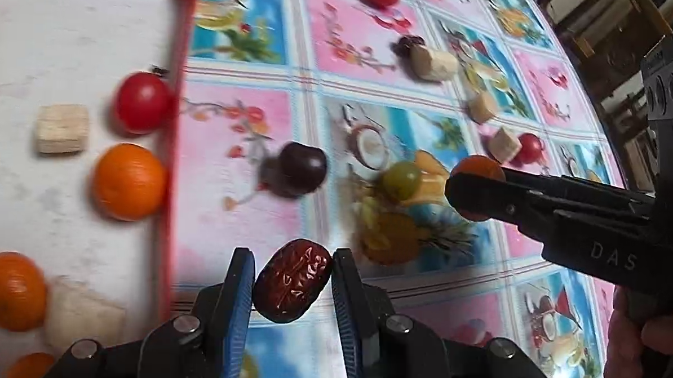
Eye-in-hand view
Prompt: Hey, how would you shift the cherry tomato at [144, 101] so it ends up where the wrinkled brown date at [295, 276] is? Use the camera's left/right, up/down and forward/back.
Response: 7.6 centimetres to the right / 7.0 centimetres down / 5.0 centimetres back

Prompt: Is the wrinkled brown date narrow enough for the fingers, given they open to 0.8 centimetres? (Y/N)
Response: N

